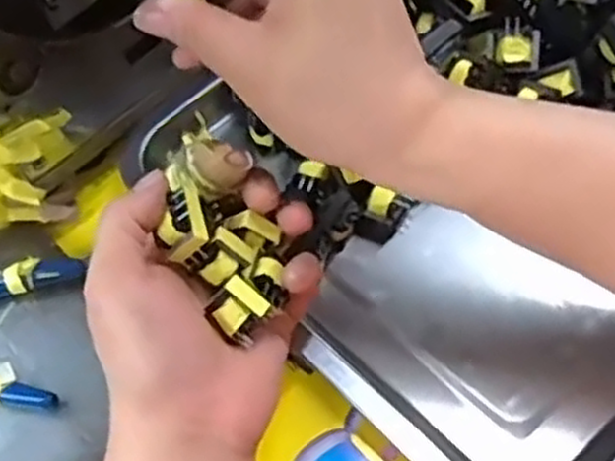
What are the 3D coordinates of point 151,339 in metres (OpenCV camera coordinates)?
(-0.057, 0.040, 0.279)

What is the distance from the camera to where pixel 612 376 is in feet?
1.195

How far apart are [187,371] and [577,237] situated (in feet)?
0.509

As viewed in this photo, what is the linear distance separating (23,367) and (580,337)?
261 mm

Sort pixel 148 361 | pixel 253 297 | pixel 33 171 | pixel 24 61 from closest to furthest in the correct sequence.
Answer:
pixel 148 361, pixel 253 297, pixel 24 61, pixel 33 171

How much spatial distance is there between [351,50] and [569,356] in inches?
7.20

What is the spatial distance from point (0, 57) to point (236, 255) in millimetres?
132

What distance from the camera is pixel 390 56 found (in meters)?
0.284

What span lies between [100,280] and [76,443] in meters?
0.102

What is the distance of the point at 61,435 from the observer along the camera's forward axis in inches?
13.49

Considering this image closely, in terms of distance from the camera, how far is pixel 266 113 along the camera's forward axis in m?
0.299

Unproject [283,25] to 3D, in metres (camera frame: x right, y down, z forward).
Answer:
(-0.009, -0.071, 0.284)

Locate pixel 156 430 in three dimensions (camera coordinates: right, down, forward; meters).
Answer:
(-0.054, 0.071, 0.270)

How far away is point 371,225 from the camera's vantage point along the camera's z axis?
0.399 meters

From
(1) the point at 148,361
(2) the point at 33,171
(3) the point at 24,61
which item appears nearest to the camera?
(1) the point at 148,361

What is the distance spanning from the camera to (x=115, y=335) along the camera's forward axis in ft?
0.917

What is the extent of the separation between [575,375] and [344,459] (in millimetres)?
114

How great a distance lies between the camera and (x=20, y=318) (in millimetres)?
374

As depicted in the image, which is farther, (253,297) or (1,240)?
(1,240)

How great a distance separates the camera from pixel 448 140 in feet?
0.951

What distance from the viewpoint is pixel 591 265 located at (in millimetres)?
312

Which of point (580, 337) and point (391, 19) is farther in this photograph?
point (580, 337)
